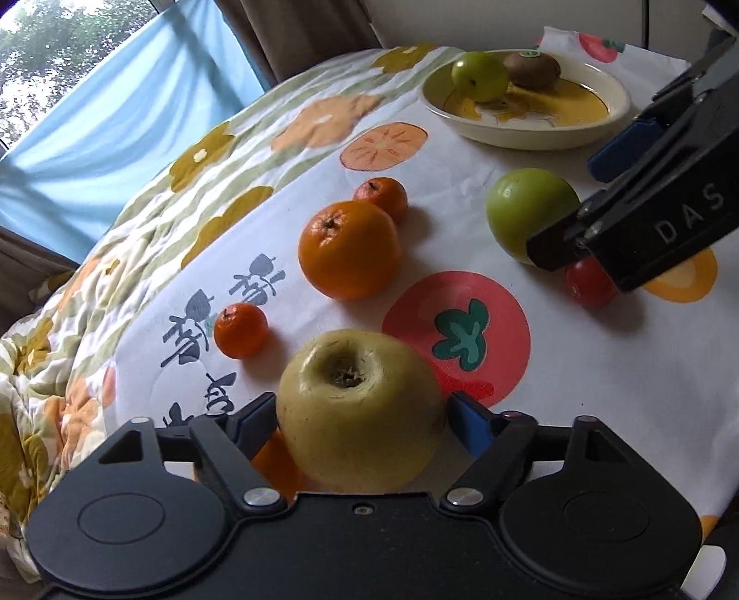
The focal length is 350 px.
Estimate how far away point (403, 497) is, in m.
0.063
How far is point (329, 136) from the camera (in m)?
0.702
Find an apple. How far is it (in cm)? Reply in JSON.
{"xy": [360, 405], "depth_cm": 11.1}
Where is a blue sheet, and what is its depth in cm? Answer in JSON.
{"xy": [180, 75], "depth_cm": 102.2}
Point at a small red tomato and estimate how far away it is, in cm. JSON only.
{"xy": [589, 284], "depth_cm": 14.5}
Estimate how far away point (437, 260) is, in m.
0.208
